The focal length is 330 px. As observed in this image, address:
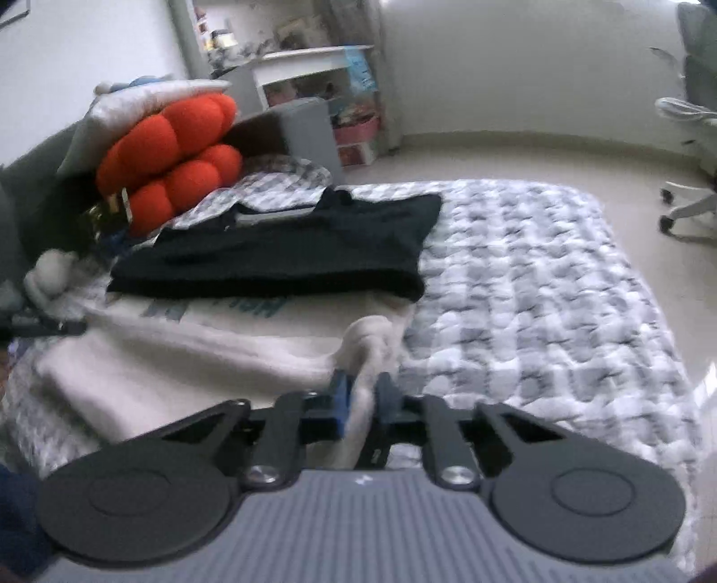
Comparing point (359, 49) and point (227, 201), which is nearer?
point (227, 201)

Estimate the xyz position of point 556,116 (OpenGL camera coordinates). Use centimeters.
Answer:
(115.8, 106.0, -149.9)

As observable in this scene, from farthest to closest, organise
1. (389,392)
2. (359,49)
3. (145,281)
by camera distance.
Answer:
1. (359,49)
2. (145,281)
3. (389,392)

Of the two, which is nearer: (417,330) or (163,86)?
(417,330)

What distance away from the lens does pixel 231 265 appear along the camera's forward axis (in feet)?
0.97

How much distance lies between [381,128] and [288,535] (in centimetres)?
220.8

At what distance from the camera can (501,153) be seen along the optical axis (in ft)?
5.37

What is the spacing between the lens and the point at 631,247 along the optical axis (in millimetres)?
801

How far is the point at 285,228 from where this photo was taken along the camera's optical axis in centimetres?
33.6

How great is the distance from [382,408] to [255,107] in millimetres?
1365

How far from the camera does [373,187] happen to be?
1.410ft

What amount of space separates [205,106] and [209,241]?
0.40 m

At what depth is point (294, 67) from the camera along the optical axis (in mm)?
1198

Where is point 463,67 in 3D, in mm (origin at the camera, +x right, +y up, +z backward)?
(612, 1361, -1571)

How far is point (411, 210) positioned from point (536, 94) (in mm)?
1902

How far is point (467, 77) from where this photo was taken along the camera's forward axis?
5.255ft

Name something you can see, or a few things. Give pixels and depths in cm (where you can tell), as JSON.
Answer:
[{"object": "office chair", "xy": [703, 67]}, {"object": "cream shirt", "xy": [188, 358], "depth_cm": 19.1}]

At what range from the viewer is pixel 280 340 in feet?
0.67
